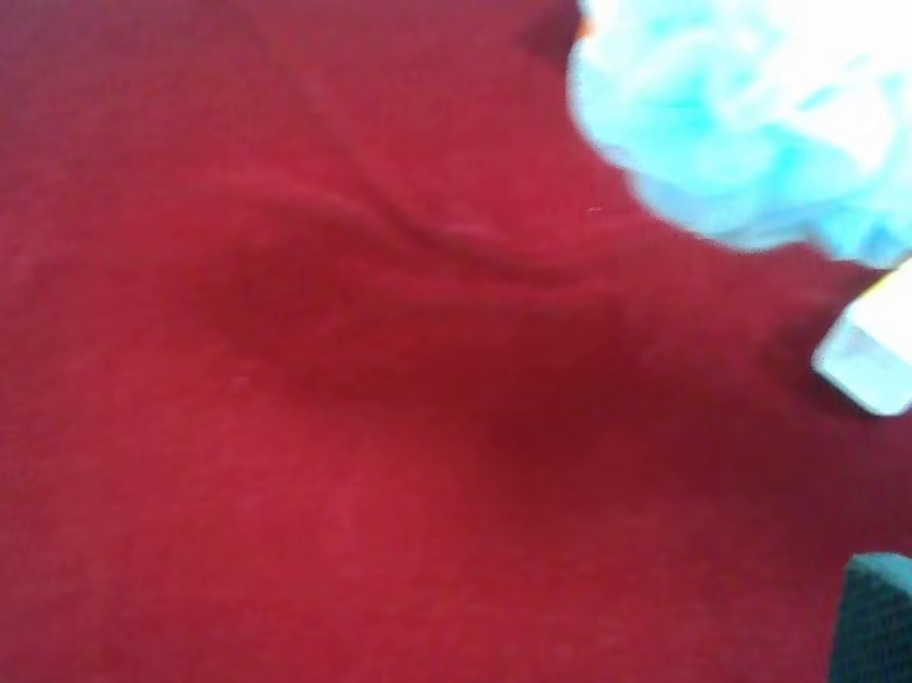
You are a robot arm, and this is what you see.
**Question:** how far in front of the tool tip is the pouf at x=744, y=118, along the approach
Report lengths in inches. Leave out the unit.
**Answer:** 7.8

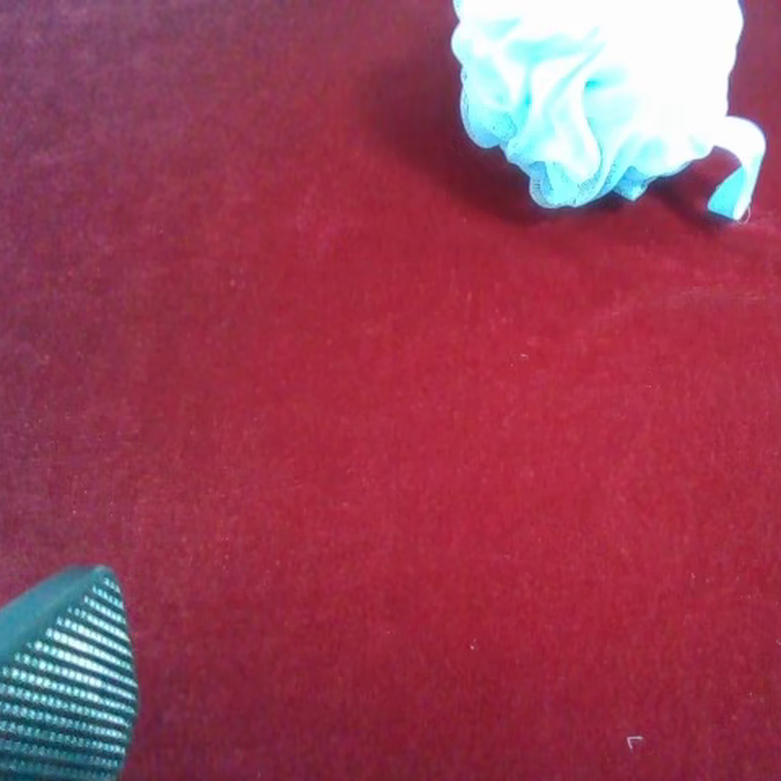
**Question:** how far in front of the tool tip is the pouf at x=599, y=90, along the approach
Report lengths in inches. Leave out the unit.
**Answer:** 14.4

